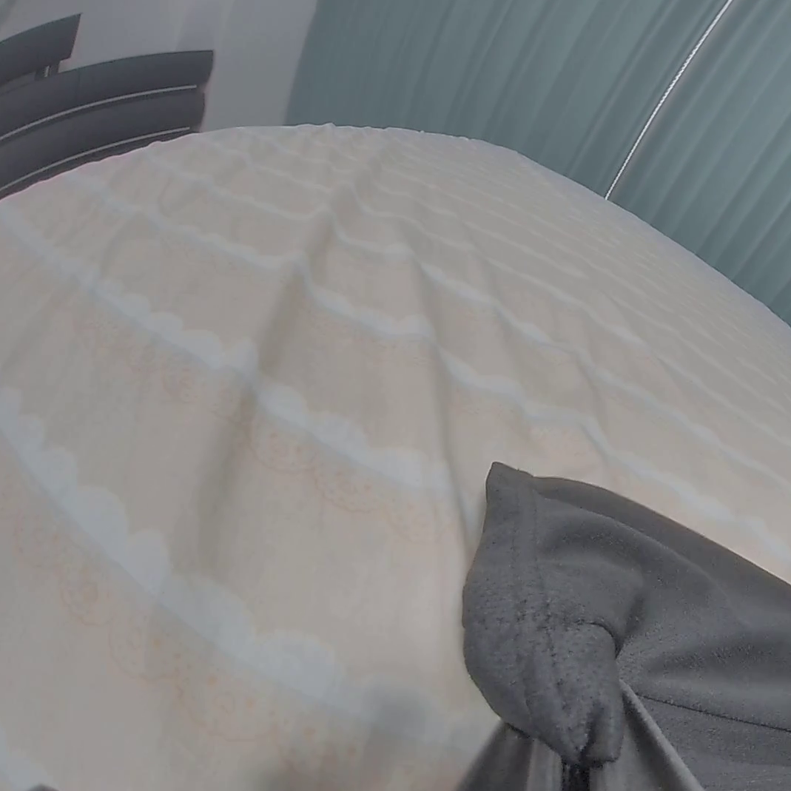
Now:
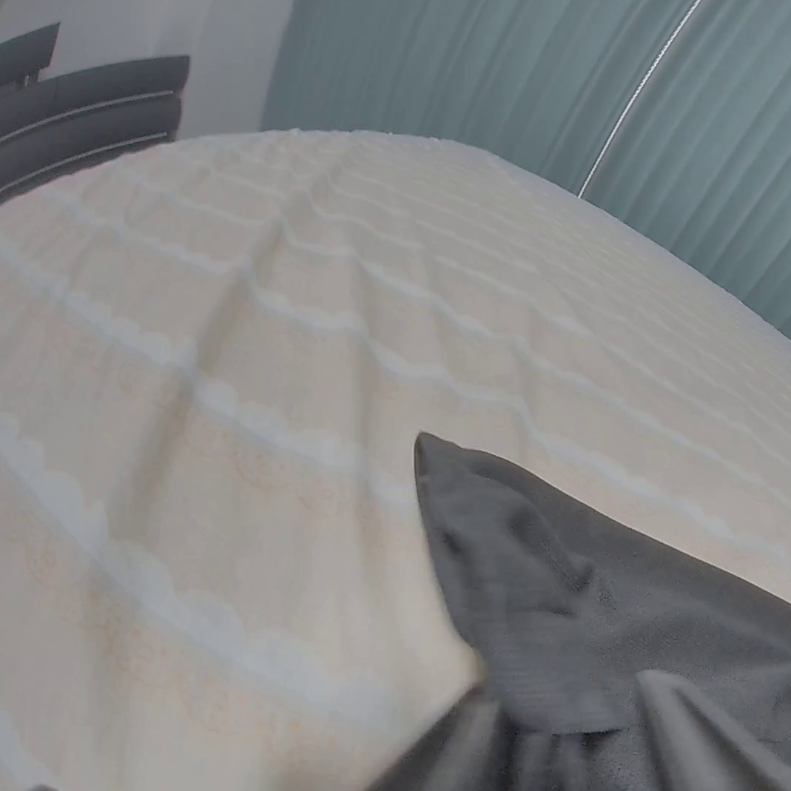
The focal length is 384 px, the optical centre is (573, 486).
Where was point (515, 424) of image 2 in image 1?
[592, 441]
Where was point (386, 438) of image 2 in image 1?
[466, 457]
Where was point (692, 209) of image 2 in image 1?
[719, 214]
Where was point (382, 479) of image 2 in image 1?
[470, 501]
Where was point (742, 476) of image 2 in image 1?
out of view
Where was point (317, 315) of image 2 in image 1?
[382, 319]
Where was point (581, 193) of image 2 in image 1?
[609, 194]
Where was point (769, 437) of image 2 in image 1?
out of view
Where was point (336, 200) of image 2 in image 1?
[382, 197]
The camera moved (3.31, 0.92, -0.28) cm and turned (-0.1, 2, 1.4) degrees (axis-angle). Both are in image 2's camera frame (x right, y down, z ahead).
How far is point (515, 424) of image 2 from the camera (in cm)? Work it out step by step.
Same point in image 1: (592, 441)
Lens distortion: small
Without the rotation = (592, 441) rotated by (0.1, -2, -1.4) degrees = (577, 440)
Shift in x = 577 − 515 = 62 px
Pixels from centre = 577 − 573 = 4 px
Depth = (focal length × move right − pixels from centre × move ahead) ÷ shift = (384 × 3.31 − 4 × (-0.28)) ÷ 62 = (1271.04 − (-1.12)) ÷ 62 = 1272.16 ÷ 62 = 20.5 cm
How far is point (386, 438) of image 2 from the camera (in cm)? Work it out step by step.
Same point in image 1: (466, 457)
Lens distortion: too large to triangulate
Depth by eye ≈ 15.6 cm
